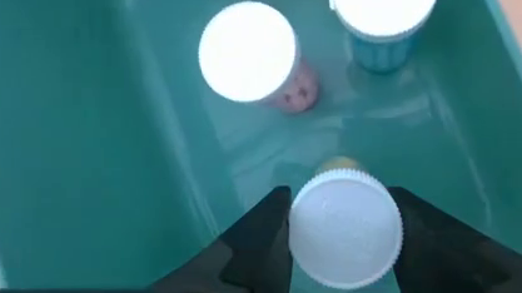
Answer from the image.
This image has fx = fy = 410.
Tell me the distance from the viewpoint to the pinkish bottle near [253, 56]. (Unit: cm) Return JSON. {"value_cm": 10.3}
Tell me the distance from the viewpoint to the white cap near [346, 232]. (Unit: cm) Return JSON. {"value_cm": 9.1}
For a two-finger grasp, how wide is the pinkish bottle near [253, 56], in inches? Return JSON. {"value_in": 1.0}
